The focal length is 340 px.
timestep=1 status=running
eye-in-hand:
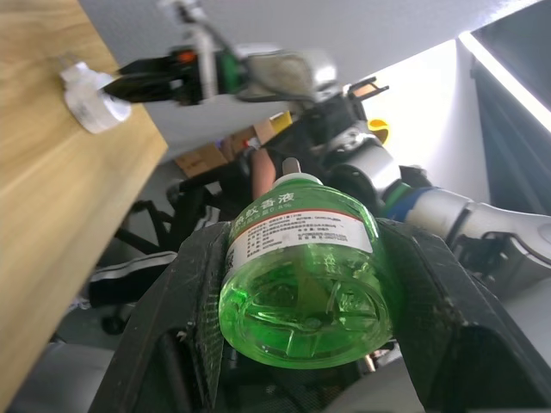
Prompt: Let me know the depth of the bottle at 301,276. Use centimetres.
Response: From the look of it, the bottle at 301,276 is 7.2 centimetres from the camera.

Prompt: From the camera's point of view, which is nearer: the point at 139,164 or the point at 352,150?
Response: When the point at 139,164 and the point at 352,150 are compared by distance to the camera, the closer is the point at 352,150.

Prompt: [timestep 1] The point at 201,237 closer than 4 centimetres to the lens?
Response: no

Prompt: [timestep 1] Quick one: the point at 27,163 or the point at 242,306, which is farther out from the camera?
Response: Comparing the point at 242,306 with the point at 27,163, the object at greater depth is the point at 27,163.

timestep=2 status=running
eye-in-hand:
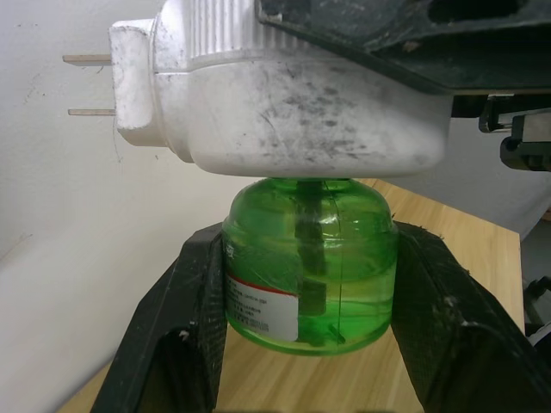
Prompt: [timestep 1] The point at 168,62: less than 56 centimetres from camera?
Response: yes

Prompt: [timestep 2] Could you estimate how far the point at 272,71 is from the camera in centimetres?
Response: The point at 272,71 appears at a camera distance of 5.7 centimetres.

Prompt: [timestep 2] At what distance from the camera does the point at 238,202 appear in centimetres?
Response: The point at 238,202 sits 7.3 centimetres from the camera.

